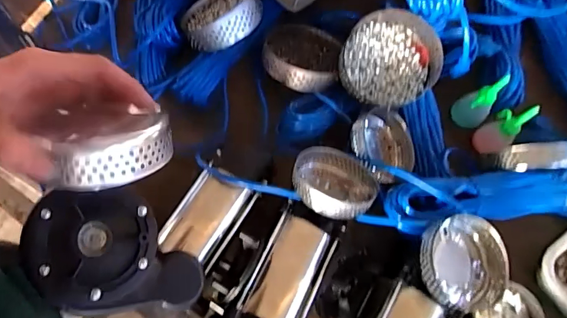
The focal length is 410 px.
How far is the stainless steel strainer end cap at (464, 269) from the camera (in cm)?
49.8
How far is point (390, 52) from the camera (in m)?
0.576
